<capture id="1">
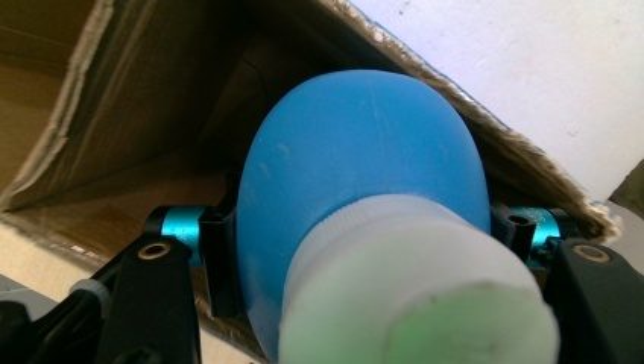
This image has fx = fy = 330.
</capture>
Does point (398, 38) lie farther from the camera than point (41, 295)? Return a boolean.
false
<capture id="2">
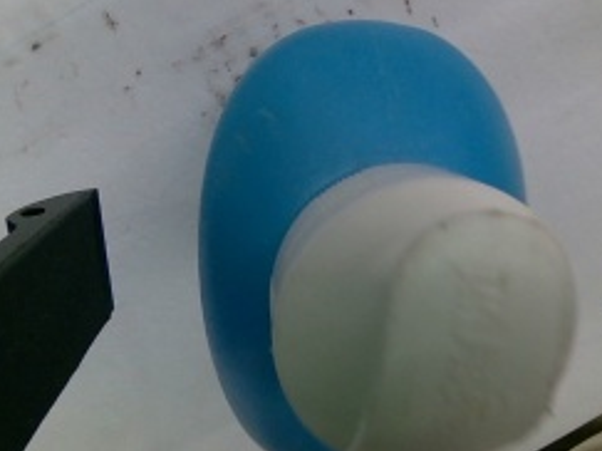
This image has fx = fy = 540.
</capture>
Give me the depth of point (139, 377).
25.6cm
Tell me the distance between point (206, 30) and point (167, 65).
2.2cm
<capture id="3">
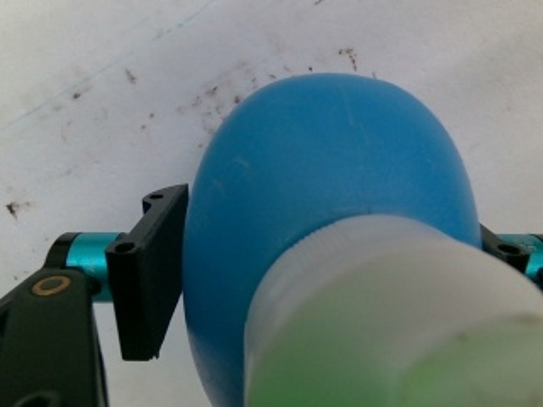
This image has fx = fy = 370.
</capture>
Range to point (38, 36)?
19.3cm
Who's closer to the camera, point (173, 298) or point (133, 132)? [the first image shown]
point (173, 298)
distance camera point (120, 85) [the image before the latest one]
22.5cm
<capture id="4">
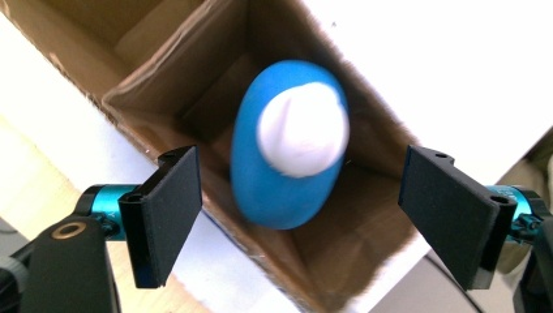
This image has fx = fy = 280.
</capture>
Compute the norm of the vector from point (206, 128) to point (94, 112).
11.2cm
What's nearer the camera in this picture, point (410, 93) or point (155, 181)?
point (155, 181)
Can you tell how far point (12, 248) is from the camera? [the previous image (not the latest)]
21.4cm
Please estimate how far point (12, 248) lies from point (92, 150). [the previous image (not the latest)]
7.7cm
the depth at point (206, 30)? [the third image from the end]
22.3cm
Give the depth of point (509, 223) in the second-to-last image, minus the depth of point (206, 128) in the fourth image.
-4.3cm
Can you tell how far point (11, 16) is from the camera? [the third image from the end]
21.4cm
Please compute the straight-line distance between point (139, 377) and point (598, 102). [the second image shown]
25.1cm
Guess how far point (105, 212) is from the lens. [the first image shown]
11.1cm
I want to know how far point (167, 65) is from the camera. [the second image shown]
22.5cm
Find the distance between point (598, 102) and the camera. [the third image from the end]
24.7cm
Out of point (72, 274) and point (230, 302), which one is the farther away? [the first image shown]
point (72, 274)
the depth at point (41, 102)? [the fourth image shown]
27.5cm
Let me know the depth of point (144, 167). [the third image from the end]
23.4cm
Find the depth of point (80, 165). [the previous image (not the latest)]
20.8cm
